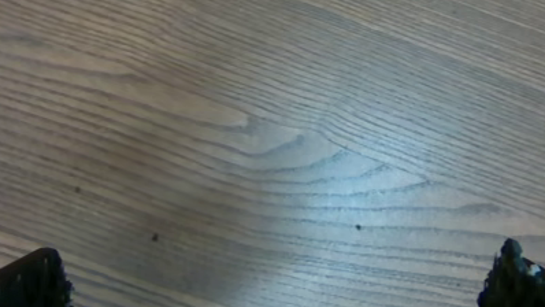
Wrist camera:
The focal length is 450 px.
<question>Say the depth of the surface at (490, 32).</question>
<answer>32.1 cm</answer>
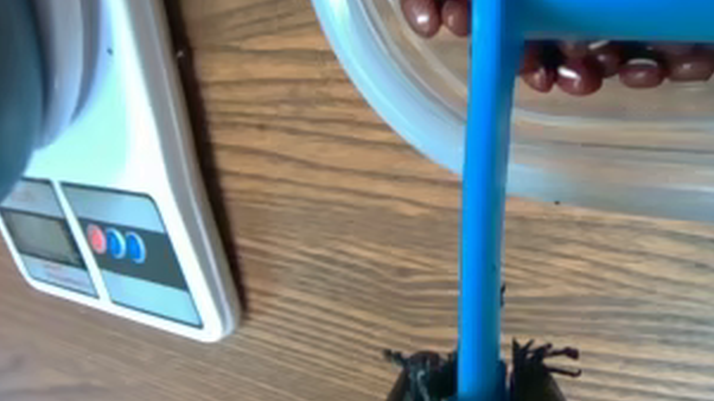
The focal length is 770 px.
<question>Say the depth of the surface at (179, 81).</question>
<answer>27.7 cm</answer>
